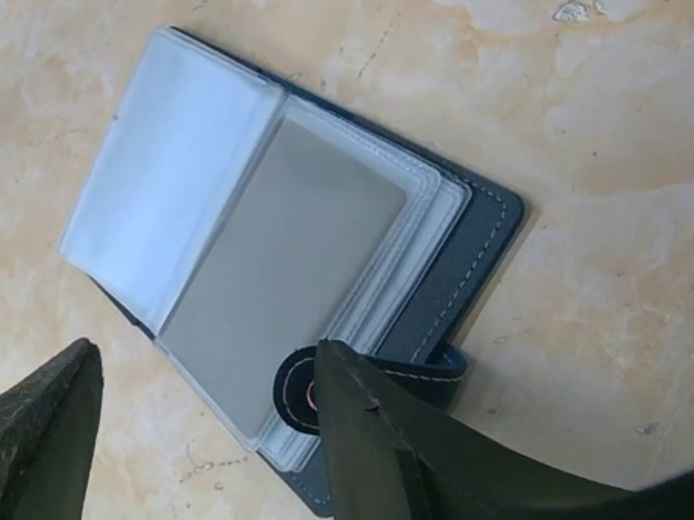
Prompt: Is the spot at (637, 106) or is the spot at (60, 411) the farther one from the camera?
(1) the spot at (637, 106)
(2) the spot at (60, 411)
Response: 1

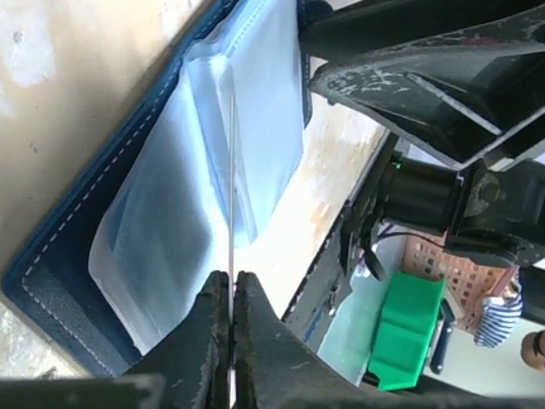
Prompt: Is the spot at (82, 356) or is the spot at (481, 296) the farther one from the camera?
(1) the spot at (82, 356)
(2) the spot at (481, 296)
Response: 2

